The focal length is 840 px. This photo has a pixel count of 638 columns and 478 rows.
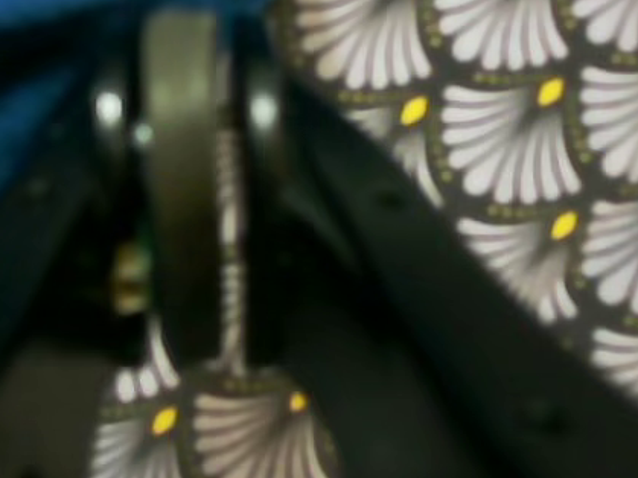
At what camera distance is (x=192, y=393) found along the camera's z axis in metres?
0.169

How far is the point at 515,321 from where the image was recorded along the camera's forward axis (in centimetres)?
7.1

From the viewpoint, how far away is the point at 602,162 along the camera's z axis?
0.174 m

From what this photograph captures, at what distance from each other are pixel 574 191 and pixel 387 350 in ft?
0.373

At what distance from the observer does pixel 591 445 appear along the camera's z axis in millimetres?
60

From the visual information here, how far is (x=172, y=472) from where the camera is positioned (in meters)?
0.171

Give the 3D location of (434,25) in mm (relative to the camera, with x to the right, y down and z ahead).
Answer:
(22, -42, 162)

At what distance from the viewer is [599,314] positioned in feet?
0.591

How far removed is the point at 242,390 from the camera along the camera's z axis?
171 mm

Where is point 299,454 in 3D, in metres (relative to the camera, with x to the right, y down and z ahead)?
(-0.005, 0.043, 0.178)

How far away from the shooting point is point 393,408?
2.91 inches

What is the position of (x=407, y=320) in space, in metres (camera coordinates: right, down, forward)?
(0.007, 0.006, 0.069)

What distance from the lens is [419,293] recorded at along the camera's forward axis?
7.2 centimetres

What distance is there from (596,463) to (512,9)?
123 mm
